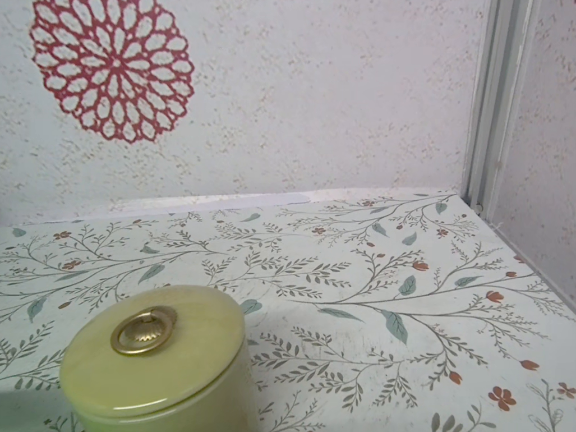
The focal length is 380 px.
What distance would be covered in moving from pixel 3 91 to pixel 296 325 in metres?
0.439

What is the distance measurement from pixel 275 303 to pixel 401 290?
11.7cm

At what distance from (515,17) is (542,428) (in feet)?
1.402

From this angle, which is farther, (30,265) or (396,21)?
(396,21)

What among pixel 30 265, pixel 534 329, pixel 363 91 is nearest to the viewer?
pixel 534 329

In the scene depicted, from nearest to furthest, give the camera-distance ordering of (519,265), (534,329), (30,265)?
1. (534,329)
2. (519,265)
3. (30,265)

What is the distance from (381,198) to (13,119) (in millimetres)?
462

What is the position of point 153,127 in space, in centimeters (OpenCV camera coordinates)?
(-16.6, -10.3, 52.0)

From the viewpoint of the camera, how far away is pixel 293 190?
1.819ft

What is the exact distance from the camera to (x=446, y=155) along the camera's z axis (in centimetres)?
53.4

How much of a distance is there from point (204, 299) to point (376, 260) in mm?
225

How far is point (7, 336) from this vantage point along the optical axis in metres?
0.336

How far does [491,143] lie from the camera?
0.497m

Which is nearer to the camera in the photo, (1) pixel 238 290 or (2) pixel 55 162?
(1) pixel 238 290

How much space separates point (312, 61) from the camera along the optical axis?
49.0cm

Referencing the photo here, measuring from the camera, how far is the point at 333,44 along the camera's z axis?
0.482m

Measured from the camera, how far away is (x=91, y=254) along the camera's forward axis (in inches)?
17.41

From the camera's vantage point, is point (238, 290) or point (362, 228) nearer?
point (238, 290)

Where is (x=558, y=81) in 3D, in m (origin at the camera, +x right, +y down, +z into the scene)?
(0.293, -0.135, 0.382)

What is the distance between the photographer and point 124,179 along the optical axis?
542mm

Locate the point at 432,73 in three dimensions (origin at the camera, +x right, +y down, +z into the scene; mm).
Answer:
(195, -175, 494)

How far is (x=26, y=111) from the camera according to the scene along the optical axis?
0.508 meters

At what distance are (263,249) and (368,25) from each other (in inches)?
11.33
